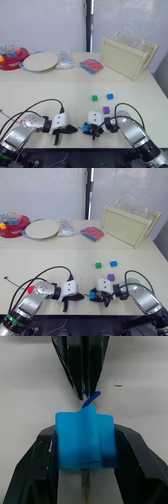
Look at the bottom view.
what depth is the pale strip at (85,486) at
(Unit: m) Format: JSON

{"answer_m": 0.090}

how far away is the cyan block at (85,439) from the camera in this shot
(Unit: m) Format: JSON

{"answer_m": 0.078}

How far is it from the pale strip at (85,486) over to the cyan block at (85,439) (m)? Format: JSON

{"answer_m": 0.031}

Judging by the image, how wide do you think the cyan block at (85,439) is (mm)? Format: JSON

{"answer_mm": 29}

